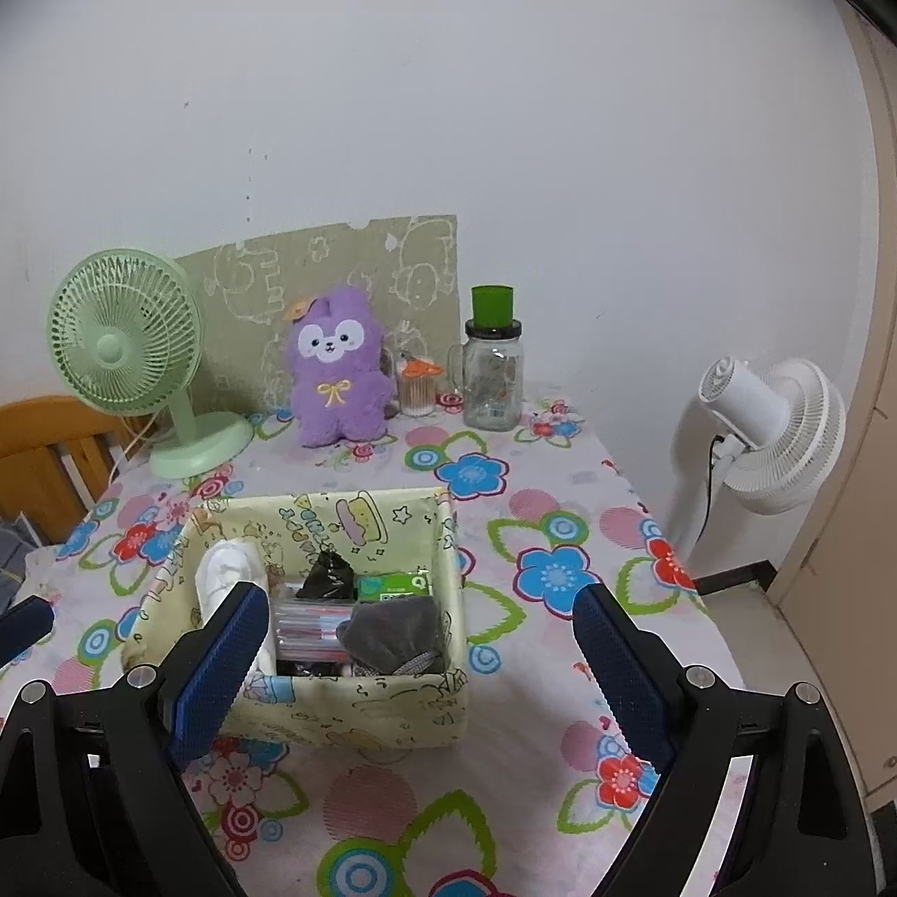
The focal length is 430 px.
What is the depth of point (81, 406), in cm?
59.1
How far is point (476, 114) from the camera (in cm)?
43.2
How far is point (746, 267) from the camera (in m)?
0.542
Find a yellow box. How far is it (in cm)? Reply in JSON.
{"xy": [382, 530], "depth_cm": 30.6}
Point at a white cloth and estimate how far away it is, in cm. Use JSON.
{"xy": [229, 562], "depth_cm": 21.4}
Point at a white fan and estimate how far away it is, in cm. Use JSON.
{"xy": [773, 406], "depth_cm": 49.6}
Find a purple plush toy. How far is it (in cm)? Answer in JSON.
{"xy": [332, 350], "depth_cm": 52.5}
